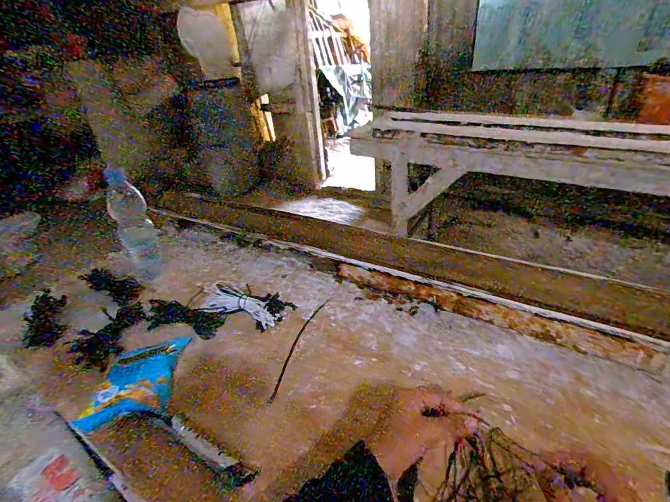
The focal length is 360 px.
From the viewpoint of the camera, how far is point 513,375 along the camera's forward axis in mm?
502

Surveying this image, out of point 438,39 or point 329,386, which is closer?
point 329,386

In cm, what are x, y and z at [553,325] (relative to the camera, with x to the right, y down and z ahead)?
(31.7, 10.9, 53.5)

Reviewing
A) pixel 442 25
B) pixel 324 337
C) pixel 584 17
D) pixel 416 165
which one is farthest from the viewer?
pixel 442 25

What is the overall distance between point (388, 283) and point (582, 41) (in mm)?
1821

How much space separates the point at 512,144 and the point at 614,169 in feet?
1.056

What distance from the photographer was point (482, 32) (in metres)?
1.996

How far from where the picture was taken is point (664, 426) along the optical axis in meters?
0.434

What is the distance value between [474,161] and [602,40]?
977 mm

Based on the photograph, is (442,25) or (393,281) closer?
(393,281)

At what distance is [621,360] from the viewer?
493 mm

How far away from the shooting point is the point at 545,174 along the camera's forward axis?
126.2cm

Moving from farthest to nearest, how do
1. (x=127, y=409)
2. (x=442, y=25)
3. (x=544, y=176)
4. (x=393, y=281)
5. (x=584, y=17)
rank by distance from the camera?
(x=442, y=25)
(x=584, y=17)
(x=544, y=176)
(x=393, y=281)
(x=127, y=409)

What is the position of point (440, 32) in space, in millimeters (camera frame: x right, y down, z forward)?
(598, -1243, 2028)

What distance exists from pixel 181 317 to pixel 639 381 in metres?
0.669

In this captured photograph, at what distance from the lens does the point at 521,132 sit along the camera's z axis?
4.490ft

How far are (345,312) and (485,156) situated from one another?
1038 millimetres

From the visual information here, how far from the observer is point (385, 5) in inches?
81.16

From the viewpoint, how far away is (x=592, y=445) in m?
0.424

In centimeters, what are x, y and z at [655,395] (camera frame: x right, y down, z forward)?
(39.6, 17.9, 46.3)

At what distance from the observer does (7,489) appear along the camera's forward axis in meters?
0.355

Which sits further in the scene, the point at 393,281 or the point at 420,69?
the point at 420,69

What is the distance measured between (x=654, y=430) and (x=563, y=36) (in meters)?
1.938
